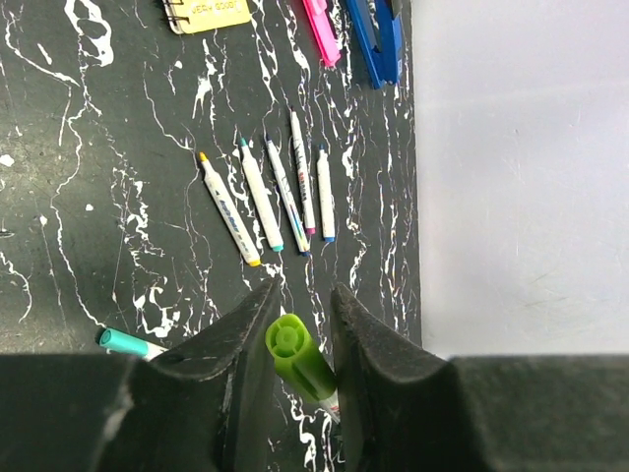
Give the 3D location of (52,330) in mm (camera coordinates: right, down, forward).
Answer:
(-155, 56, 223)

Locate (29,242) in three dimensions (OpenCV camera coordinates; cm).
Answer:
(-16.0, 0.4, 21.1)

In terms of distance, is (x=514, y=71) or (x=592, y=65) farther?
(x=514, y=71)

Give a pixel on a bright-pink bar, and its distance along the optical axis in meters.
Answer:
(323,30), 0.421 meters

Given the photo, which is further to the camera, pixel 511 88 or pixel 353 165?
pixel 511 88

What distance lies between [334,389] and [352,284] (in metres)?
0.399

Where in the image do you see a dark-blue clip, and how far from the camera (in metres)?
(380, 40), 0.498 metres

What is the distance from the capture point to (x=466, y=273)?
724 mm

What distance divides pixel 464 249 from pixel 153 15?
61.9 centimetres

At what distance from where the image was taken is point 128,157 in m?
0.256

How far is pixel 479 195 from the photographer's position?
67.8 cm

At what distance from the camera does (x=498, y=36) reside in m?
0.611

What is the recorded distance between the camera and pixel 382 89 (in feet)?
1.834

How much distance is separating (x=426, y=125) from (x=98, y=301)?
615mm

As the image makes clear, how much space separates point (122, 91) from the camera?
25.1 cm

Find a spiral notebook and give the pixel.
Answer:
[206,13]

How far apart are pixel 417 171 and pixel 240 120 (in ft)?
1.524

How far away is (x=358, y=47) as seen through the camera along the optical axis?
498mm

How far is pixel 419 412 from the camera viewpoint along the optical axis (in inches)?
1.69

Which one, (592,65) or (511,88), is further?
(511,88)
